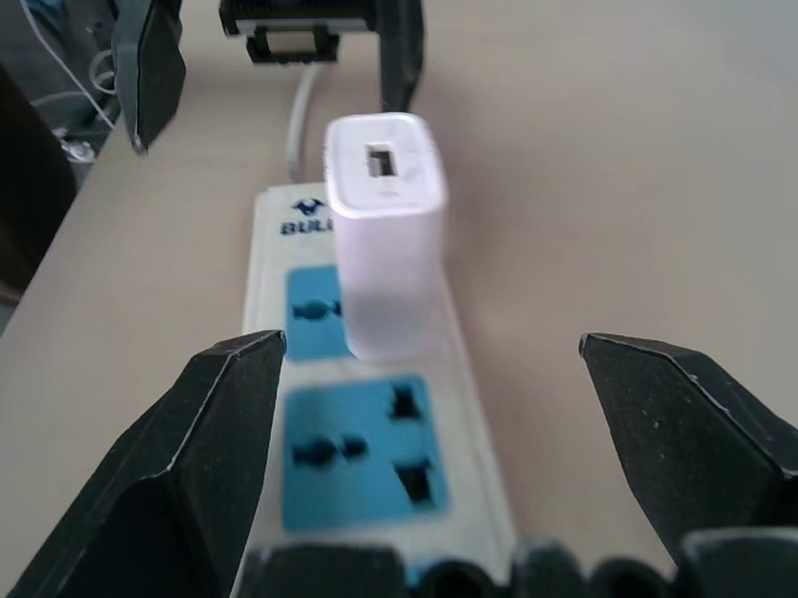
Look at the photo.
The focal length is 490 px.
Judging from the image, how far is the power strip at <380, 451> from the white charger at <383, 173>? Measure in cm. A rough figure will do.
Approximately 7 cm.
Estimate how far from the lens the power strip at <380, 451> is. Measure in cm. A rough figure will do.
About 12 cm.
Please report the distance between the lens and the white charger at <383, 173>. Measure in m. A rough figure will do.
Depth: 0.12 m.
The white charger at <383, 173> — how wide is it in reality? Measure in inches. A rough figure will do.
1 in, roughly.
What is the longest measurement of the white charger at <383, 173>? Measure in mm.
It's 67 mm long.
